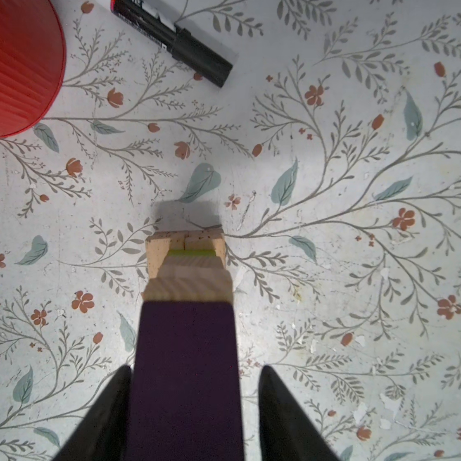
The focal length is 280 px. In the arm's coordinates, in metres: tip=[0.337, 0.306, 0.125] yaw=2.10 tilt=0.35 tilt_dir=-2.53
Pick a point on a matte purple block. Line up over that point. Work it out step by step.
Matte purple block: at (187, 413)
Where the gripper would land: (198, 275)
Error right in the image ≈ -0.001 m
Error up in the image ≈ 0.011 m (as if seen from straight overhead; perspective puts the point's pixel below the landing spot)
Image right, in the arm's axes = (cos(yaw), sin(yaw)) = (cos(2.10), sin(2.10)) = (-0.505, 0.863)
Image up, in the arm's axes = (-sin(yaw), cos(yaw)) = (-0.863, -0.505)
Move = error right · image right + error up · image up = -0.001 · (-0.505, 0.863) + 0.011 · (-0.863, -0.505) = (-0.009, -0.006) m
Goal = tip + move = (0.337, 0.306) + (-0.009, -0.006) = (0.328, 0.300) m
Length of the move = √((-0.009)² + (-0.006)²) = 0.011 m
Lined up to begin with (within 0.02 m)? 0.011 < 0.02, so yes
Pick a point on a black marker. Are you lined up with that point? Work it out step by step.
Black marker: at (176, 39)
Where the gripper would land: (198, 275)
Error right in the image ≈ -0.013 m
Error up in the image ≈ 0.146 m
Image right, in the arm's axes = (cos(yaw), sin(yaw)) = (cos(2.10), sin(2.10)) = (-0.505, 0.863)
Image up, in the arm's axes = (-sin(yaw), cos(yaw)) = (-0.863, -0.505)
Move = error right · image right + error up · image up = -0.013 · (-0.505, 0.863) + 0.146 · (-0.863, -0.505) = (-0.119, -0.085) m
Goal = tip + move = (0.337, 0.306) + (-0.119, -0.085) = (0.218, 0.221) m
Length of the move = √((-0.119)² + (-0.085)²) = 0.146 m
Lined up (within 0.02 m)? 0.146 ≥ 0.02, so no
